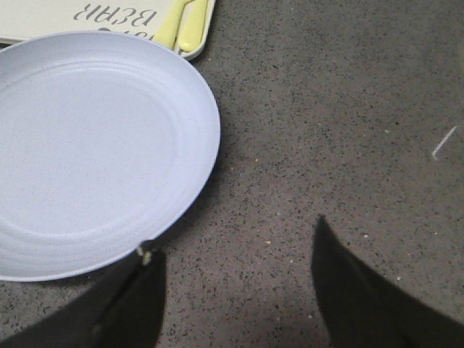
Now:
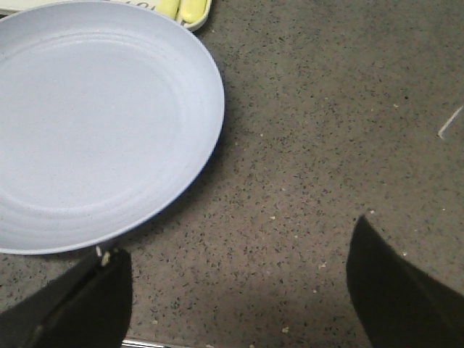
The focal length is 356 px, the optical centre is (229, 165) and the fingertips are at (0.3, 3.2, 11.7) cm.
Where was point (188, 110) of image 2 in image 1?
[185, 136]
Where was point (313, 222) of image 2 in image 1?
[308, 246]
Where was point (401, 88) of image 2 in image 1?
[392, 114]
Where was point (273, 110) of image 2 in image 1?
[268, 135]
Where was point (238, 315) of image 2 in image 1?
[234, 342]
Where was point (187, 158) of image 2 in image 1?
[184, 184]
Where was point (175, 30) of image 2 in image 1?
[173, 59]
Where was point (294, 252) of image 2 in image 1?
[290, 277]
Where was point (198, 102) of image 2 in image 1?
[194, 129]
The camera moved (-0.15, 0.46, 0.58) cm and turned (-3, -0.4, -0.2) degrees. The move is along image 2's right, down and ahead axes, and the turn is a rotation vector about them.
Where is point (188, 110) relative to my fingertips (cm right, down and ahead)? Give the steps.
Match in image 1: (185, 136)
Lens distortion: small
Without the rotation = (185, 136) rotated by (3, 0.4, 0.2) degrees = (187, 117)
Parallax in y = 117 - 110 = 7 px, too small to triangulate
Depth by eye: about 28.9 cm
Right of the camera = (x - centre x) * depth / focal length = (188 - 229) * 28.9 / 356 = -3.3 cm
Down from the camera = (y - centre y) * depth / focal length = (110 - 165) * 28.9 / 356 = -4.5 cm
From the fingertips = (right, down, depth) - fingertips = (-3.3, -4.5, 28.9) - (0.3, 3.2, 11.7) = (-3.6, -7.7, 17.2) cm
Between the fingers? no
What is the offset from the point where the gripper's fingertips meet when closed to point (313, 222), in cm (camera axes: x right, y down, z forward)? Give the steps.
Match in image 1: (308, 246)
Lens distortion: small
Without the rotation = (308, 246) rotated by (3, 0.4, 0.2) degrees = (310, 227)
Parallax in y = 227 - 222 = 5 px, too small to triangulate
Depth by eye: about 25.2 cm
Right of the camera = (x - centre x) * depth / focal length = (313 - 229) * 25.2 / 356 = 5.9 cm
Down from the camera = (y - centre y) * depth / focal length = (222 - 165) * 25.2 / 356 = 4.0 cm
From the fingertips = (right, down, depth) - fingertips = (5.9, 4.0, 25.2) - (0.3, 3.2, 11.7) = (5.6, 0.8, 13.5) cm
Between the fingers? no
